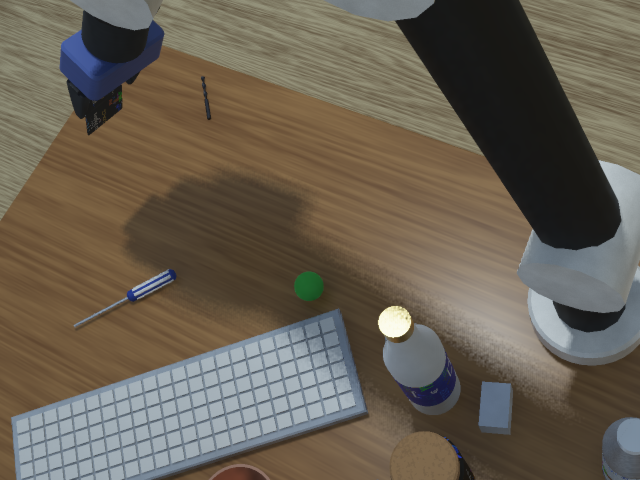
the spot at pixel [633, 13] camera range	74.4 inches
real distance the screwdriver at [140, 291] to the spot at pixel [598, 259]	23.8 inches
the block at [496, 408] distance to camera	39.4 inches
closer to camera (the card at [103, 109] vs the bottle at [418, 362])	the bottle
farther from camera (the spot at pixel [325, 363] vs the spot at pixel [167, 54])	the spot at pixel [167, 54]
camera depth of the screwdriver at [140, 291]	47.0 inches
